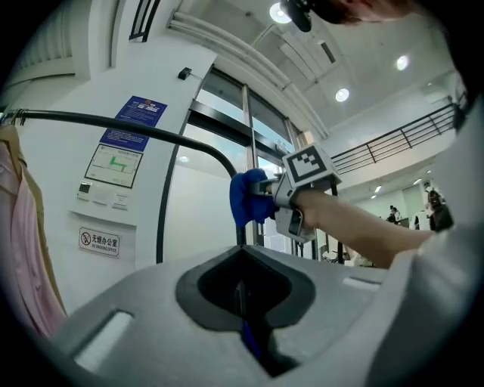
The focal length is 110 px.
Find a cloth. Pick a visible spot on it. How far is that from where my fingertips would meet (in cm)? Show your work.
Where the fingertips would meet: at (250, 244), depth ≈ 11.0 cm
Cloth: at (246, 199), depth ≈ 26.2 cm
Forward = object depth - fingertip depth = 26.2 - 11.0 = 15.2 cm
Right of the fingertips ≈ 0.0 cm
Down from the fingertips ≈ -3.7 cm
Total distance = √(forward² + right² + down²) = √(15.2² + 0.0² + (-3.7)²) = 15.6 cm
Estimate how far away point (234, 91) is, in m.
1.990
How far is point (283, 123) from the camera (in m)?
3.028
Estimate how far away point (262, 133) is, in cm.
206.7
